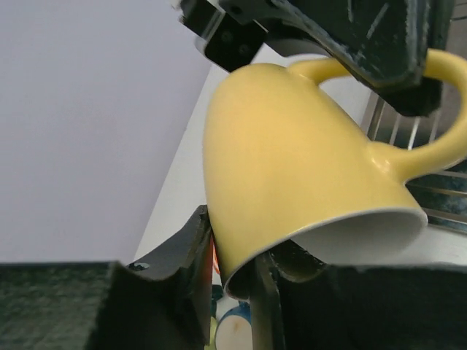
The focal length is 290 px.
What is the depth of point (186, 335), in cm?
6.8
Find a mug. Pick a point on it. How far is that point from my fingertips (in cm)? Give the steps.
Where the fingertips would meet: at (232, 212), depth ≈ 14.9 cm
Mug: at (294, 171), depth ≈ 9.6 cm
Ahead = object depth - fingertip depth = 9.6 - 14.9 = -5.3 cm
Right of the fingertips ≈ 2.2 cm
Down from the fingertips ≈ -2.0 cm
Distance = sqrt(ahead^2 + right^2 + down^2) = sqrt((-5.3)^2 + 2.2^2 + (-2.0)^2) = 6.1 cm
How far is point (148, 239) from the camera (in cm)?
62.5
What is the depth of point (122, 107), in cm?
56.1
